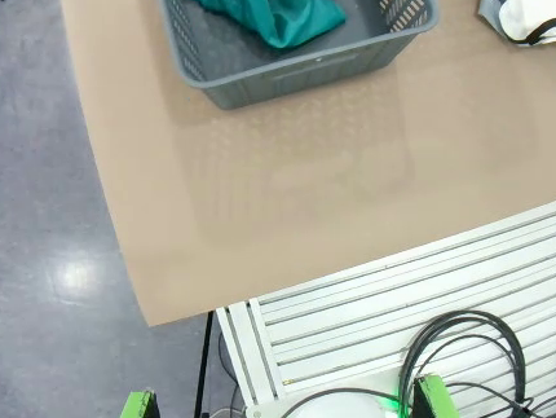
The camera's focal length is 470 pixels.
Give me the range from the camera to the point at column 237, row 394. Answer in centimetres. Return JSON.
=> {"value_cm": 134.3}
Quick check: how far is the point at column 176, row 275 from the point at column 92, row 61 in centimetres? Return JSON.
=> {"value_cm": 26.0}
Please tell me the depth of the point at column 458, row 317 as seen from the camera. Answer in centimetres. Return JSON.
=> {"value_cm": 61.0}
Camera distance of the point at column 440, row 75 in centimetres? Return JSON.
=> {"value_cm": 48.0}
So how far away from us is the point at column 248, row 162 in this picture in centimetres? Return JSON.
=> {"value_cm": 48.2}
